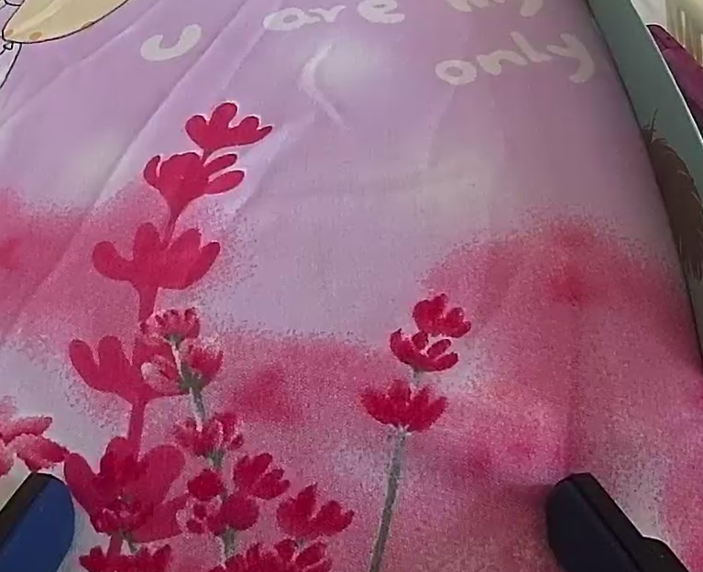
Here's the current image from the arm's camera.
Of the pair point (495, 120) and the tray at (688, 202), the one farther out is point (495, 120).
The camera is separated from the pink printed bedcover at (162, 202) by 136 mm.
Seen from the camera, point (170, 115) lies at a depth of 151 mm.
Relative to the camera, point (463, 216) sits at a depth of 137 mm.
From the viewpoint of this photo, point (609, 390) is 115 mm away.
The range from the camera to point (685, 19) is 158 mm.
